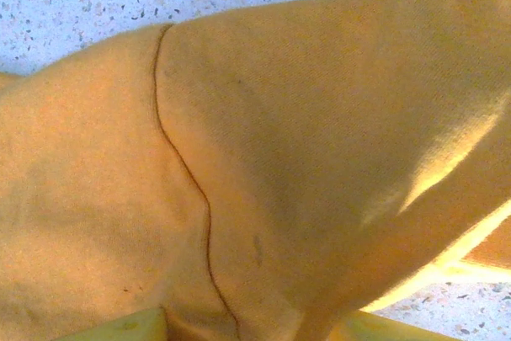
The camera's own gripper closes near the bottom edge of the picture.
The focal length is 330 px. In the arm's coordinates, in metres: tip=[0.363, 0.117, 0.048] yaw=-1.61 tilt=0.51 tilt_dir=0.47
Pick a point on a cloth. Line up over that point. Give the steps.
Cloth: pixel (246, 170)
Spot straight below the gripper: (247, 325)
Error right in the image ≈ 0.000 m
Error up in the image ≈ 0.044 m
Image right, in the arm's axes = (cos(yaw), sin(yaw)) = (cos(-1.61), sin(-1.61)) = (-0.039, -0.999)
Image up, in the arm's axes = (-sin(yaw), cos(yaw)) = (0.999, -0.039)
Move = error right · image right + error up · image up = 0.000 · (-0.039, -0.999) + 0.044 · (0.999, -0.039) = (0.044, -0.002) m
Target = tip + move = (0.363, 0.117) + (0.044, -0.002) = (0.407, 0.115) m
Length of the move = √(0.044² + (-0.002)²) = 0.044 m
Lined up before moving (within 0.02 m)? 0.044 ≥ 0.02, so no
